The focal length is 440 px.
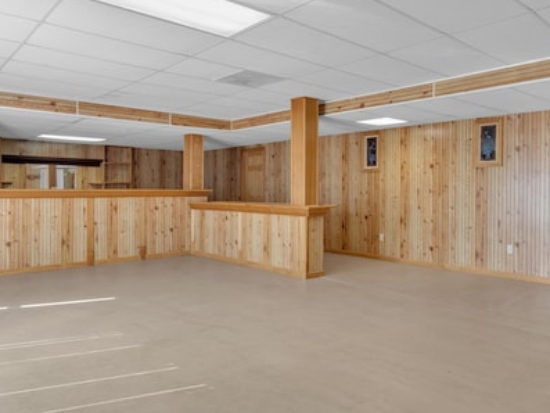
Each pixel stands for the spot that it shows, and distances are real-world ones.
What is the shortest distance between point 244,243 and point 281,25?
432 cm

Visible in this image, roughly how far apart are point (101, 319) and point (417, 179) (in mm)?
5304

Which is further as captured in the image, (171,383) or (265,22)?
(265,22)

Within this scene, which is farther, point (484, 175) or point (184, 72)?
point (484, 175)

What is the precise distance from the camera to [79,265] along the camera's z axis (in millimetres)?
6989

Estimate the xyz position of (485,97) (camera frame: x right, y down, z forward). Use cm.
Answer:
(242, -125, 505)

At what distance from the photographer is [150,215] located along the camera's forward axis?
7.83 metres

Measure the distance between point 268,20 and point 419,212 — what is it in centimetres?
497

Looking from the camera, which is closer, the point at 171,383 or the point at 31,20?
the point at 171,383

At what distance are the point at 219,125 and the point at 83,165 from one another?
185 inches

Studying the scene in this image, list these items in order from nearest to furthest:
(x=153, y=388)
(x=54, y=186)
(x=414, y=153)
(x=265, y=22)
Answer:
(x=153, y=388)
(x=265, y=22)
(x=414, y=153)
(x=54, y=186)

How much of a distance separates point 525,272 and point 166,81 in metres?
5.29

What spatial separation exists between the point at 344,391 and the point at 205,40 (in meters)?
2.84

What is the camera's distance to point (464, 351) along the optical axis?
3.24 metres

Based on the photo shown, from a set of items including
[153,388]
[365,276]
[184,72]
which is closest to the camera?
[153,388]

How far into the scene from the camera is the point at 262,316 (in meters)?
4.13

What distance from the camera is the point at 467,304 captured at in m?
4.64

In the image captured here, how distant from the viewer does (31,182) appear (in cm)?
1029

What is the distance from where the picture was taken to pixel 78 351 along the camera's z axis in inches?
127

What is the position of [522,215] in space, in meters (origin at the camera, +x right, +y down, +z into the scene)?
(3.41, 0.12, 6.06)

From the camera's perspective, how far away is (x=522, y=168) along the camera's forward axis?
6.06m

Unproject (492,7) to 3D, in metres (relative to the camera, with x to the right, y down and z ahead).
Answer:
(1.44, -1.32, 2.92)

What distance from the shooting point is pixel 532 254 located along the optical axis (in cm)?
596
